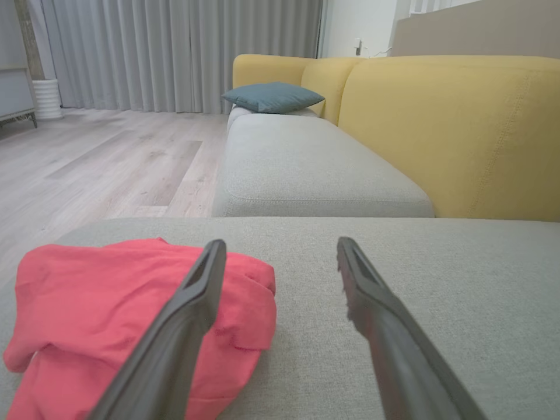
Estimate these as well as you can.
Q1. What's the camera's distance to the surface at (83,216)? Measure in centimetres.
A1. ~117.7 centimetres.

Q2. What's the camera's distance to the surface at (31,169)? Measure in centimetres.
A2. ~159.9 centimetres.

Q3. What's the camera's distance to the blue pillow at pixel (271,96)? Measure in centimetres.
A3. ~168.0 centimetres.

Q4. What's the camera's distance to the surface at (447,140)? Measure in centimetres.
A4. ~74.5 centimetres.

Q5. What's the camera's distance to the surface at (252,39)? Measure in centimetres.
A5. ~333.4 centimetres.

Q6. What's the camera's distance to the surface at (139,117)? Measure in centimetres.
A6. ~310.6 centimetres.

